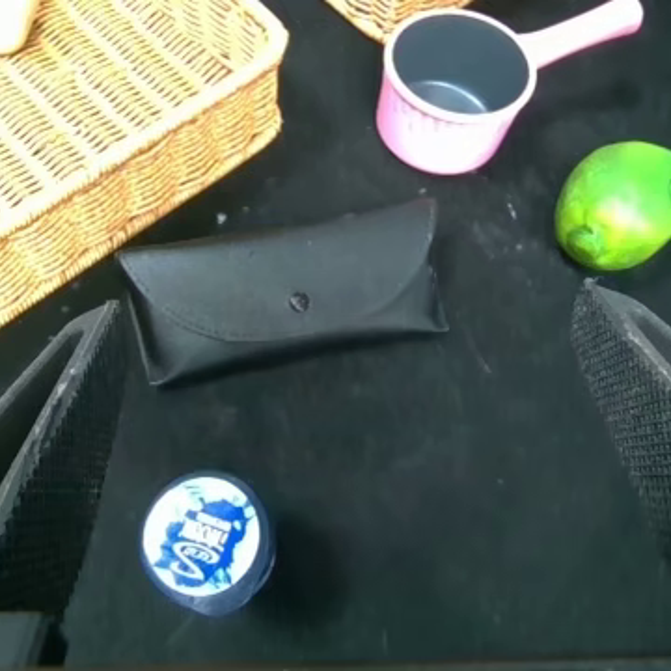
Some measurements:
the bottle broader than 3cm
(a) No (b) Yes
(b)
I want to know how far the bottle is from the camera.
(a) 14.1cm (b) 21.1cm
(b)
